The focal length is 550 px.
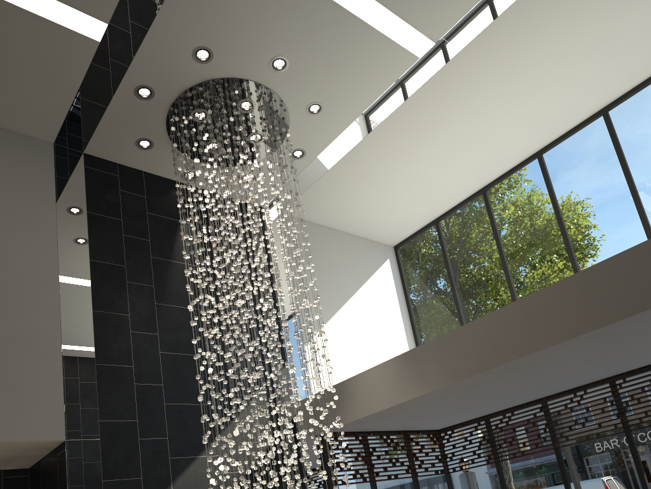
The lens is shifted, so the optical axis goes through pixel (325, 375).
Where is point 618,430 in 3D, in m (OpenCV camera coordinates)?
(3.38, 0.62, 6.32)

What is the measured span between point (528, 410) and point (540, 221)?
247 cm

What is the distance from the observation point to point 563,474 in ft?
22.2

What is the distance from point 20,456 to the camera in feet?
16.9

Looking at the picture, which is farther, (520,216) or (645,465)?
(520,216)

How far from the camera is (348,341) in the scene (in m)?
7.66

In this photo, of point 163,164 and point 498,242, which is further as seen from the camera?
point 498,242

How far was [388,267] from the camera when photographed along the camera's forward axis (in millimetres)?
8831

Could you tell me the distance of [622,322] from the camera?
4.22m

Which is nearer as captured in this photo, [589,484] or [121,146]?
[121,146]

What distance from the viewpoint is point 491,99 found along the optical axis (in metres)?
6.14

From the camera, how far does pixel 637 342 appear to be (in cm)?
493

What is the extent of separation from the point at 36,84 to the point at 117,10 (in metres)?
1.13

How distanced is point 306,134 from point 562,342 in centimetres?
369

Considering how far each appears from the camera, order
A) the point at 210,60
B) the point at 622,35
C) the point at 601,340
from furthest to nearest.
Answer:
1. the point at 622,35
2. the point at 210,60
3. the point at 601,340

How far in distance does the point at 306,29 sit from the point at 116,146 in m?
2.39

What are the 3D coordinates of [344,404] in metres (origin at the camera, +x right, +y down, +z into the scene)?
(0.22, 0.33, 6.44)

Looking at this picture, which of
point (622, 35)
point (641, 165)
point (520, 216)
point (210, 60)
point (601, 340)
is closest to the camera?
point (601, 340)

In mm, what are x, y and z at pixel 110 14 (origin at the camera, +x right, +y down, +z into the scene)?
(-1755, -2943, 4471)

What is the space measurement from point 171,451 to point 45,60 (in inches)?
145

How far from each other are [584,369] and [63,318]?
5221 millimetres

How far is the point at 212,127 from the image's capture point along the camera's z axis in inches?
203

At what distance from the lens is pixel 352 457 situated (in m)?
6.86
